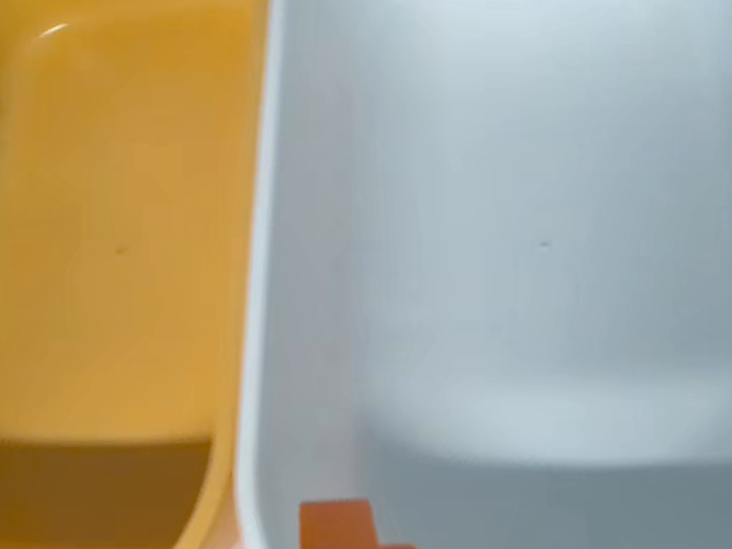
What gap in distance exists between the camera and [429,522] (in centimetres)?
23.1

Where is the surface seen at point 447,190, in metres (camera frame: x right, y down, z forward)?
(0.030, -0.029, 0.260)

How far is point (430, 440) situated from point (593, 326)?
6.5cm

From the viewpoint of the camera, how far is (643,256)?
23.8cm

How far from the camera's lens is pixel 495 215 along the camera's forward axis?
0.832 ft

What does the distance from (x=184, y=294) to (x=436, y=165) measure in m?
0.107

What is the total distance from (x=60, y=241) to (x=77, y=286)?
0.84 inches

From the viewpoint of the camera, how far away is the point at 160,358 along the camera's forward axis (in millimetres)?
272

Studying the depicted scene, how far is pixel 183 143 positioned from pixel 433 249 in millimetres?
116

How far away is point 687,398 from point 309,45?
0.531 ft

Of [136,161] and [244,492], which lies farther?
[136,161]

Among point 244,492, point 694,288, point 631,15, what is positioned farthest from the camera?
point 631,15

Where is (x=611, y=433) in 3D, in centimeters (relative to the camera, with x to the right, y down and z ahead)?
(7.8, 4.7, 22.6)

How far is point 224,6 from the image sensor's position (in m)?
0.310

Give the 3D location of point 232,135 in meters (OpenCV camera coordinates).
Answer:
(-0.054, -0.053, 0.290)

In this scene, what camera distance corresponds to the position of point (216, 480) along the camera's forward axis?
0.188 meters

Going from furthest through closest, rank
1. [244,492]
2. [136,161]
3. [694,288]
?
[136,161], [694,288], [244,492]

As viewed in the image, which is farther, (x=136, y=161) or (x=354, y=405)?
(x=136, y=161)

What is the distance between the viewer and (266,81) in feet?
0.707

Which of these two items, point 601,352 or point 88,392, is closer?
point 601,352

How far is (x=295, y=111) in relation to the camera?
0.223 meters

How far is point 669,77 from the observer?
25.3cm

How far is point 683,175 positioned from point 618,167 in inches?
0.84
